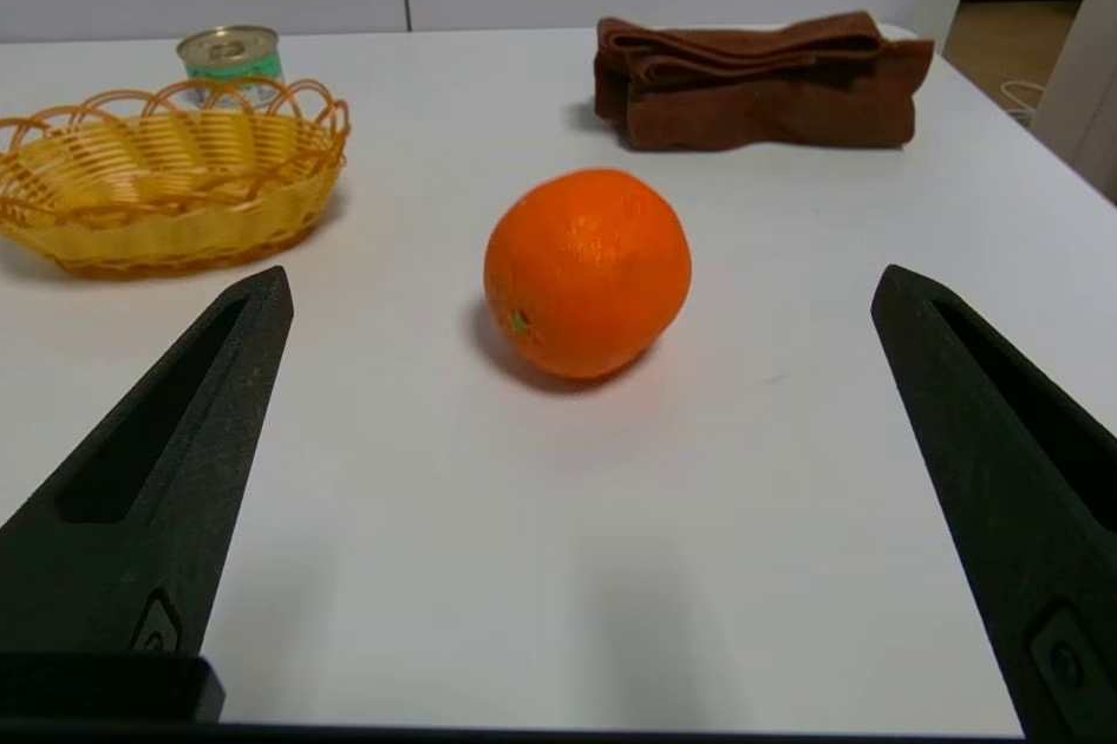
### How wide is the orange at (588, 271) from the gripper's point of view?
3.0 inches

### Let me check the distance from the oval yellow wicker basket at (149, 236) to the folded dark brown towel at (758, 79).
12.8 inches

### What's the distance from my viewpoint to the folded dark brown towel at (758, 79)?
16.7 inches

